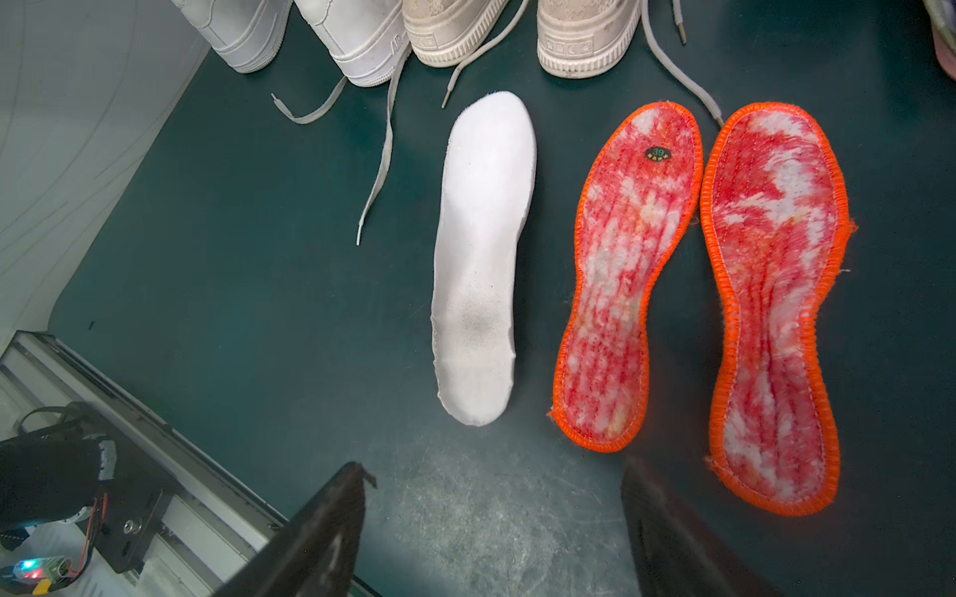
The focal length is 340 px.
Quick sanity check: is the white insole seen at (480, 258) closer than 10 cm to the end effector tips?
no
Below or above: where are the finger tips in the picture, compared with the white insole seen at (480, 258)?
below
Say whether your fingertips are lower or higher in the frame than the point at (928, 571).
higher
